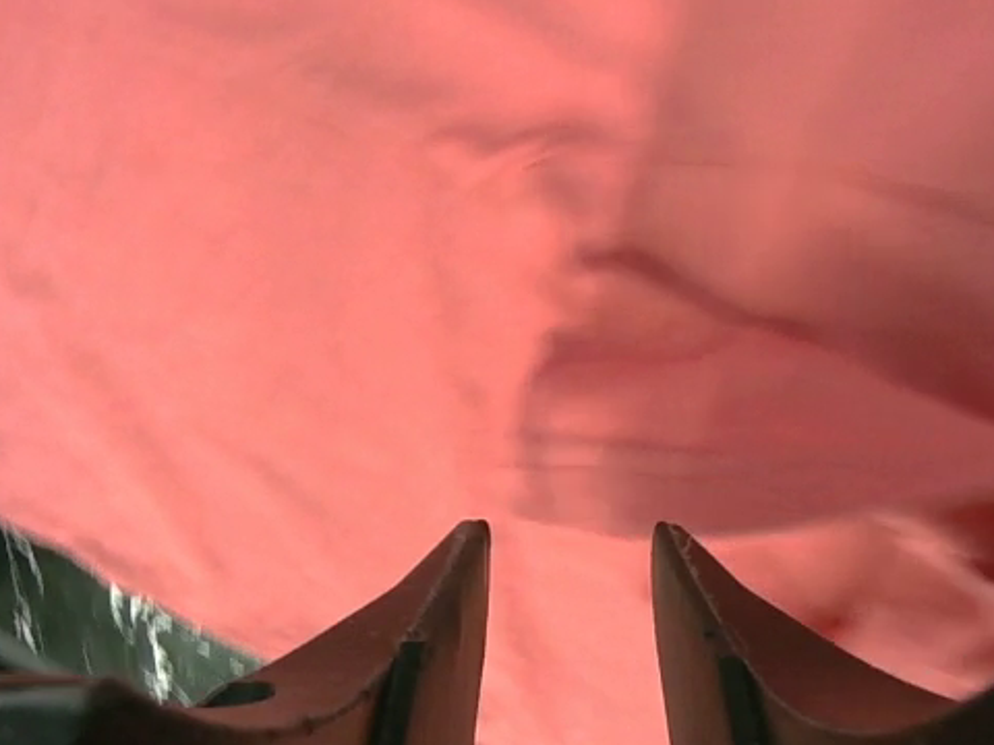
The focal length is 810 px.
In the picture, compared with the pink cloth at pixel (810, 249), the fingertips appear lower.
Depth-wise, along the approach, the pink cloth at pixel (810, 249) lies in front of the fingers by 6.0 centimeters.
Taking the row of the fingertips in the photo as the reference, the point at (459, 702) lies below it.
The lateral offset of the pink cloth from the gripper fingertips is 5.2 centimeters to the right.
